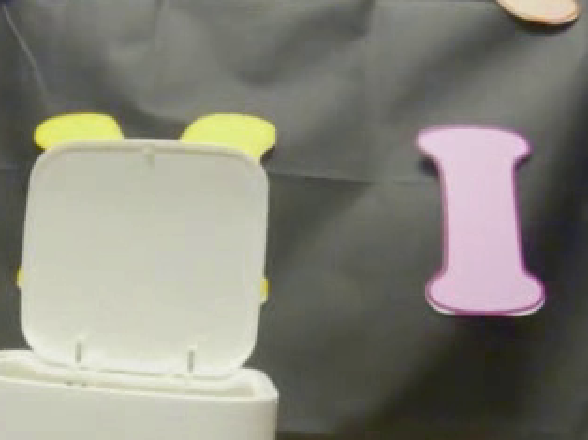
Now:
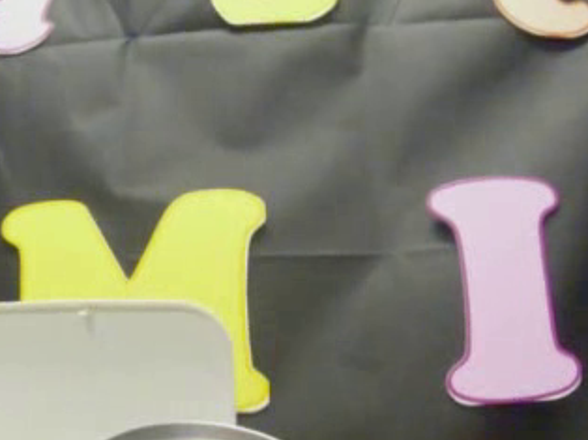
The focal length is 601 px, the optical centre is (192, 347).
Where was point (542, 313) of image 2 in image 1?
[512, 241]
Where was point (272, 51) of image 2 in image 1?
[291, 10]
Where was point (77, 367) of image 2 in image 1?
[133, 199]
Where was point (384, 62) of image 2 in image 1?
[388, 29]
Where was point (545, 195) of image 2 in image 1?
[520, 145]
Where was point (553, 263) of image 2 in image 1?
[523, 201]
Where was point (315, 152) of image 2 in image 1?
[321, 94]
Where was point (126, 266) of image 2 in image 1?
hidden
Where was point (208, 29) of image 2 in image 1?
out of view
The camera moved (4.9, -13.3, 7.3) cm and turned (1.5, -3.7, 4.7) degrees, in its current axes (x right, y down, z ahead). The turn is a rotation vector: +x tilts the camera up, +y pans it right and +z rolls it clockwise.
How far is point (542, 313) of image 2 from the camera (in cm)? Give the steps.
Match in image 1: (512, 241)
Lens distortion: too large to triangulate
Depth: about 60.4 cm
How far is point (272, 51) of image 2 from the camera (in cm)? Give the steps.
Match in image 1: (291, 10)
Lens distortion: too large to triangulate
Depth: about 73.2 cm
